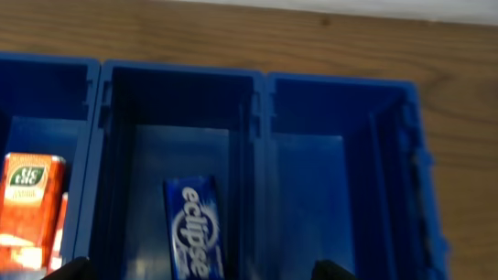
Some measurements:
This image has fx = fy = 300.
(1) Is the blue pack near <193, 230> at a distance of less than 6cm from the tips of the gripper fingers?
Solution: no
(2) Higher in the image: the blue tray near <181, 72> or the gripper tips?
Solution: the blue tray near <181, 72>
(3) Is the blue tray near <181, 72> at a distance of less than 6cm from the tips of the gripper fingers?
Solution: no
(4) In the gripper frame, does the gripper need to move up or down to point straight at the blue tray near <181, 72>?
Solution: up
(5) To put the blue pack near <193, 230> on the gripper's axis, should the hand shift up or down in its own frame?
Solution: down
